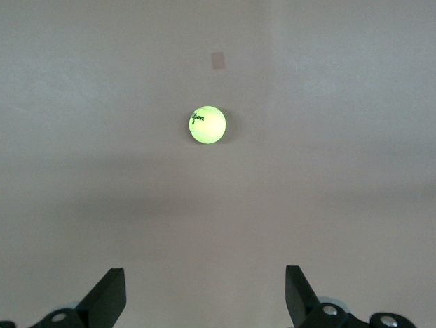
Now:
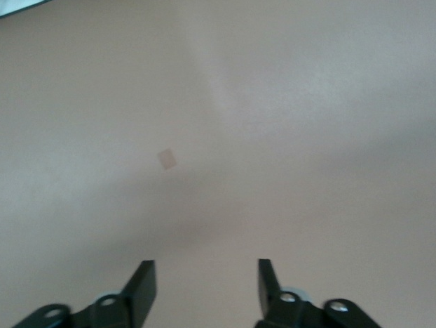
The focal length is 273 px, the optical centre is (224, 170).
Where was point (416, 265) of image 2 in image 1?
[383, 214]
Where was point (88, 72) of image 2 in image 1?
out of view
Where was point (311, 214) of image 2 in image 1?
[318, 145]
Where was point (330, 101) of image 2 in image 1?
[365, 56]
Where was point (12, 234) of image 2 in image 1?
[65, 83]
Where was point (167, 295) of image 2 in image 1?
[180, 177]
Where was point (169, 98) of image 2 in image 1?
[237, 8]
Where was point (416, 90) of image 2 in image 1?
out of view
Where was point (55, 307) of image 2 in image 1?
on the gripper
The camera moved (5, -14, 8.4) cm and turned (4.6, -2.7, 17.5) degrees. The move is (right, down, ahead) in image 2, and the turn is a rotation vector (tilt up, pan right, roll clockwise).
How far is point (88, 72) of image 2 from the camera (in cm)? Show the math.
Same point in image 1: out of view, so can't triangulate
Depth ≈ 42.8 cm
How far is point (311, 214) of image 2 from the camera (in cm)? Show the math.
Same point in image 1: (318, 145)
Lens distortion: small
With the camera's turn undone = (318, 145) rotated by (-4.6, 2.7, -17.5) degrees = (323, 137)
Disparity in y = 137 - 214 = -77 px
Pixels from centre = 137 - 170 = -33 px
Depth = (focal length * move down - pixels from centre * move ahead) / disparity = (273 * (-14) - (-33) * 8.4) / (-77) = (-3822 - (-277.2)) / (-77) = -3544.8 / (-77) = 46.0 cm
